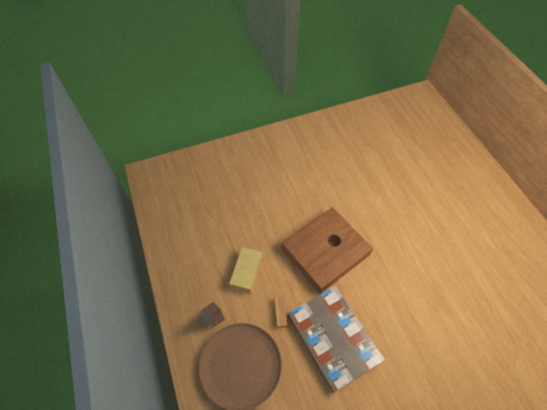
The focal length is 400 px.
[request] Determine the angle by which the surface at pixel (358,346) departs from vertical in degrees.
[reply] 90
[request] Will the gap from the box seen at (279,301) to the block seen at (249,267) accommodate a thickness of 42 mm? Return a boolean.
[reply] true
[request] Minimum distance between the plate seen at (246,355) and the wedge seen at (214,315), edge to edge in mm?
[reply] 19
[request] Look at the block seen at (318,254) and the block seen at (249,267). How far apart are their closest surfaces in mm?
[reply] 57
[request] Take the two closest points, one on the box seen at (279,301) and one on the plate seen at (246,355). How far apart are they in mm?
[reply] 26
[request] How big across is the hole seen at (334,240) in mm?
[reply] 37
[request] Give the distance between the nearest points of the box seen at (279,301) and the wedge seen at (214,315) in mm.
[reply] 128
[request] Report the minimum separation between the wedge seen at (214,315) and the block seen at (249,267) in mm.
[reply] 55
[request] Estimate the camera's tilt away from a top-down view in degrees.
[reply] 32
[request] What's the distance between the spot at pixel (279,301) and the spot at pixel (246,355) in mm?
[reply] 151
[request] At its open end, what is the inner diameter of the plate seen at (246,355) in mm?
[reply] 187
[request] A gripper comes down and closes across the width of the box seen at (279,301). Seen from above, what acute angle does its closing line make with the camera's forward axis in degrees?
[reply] 85
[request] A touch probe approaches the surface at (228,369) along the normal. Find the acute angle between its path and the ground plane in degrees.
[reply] 90
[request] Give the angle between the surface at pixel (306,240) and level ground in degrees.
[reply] 0
